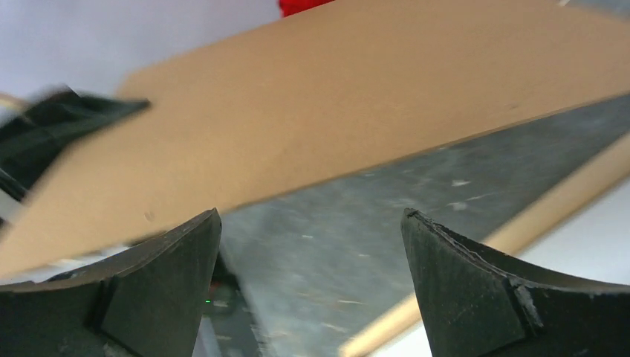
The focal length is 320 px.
From the fingertips, the distance to the frame rail seen at (x=535, y=216) comes to 9 inches.
For the fingertips to be even with the board seen at (x=334, y=104), the arm must advance 4 inches.
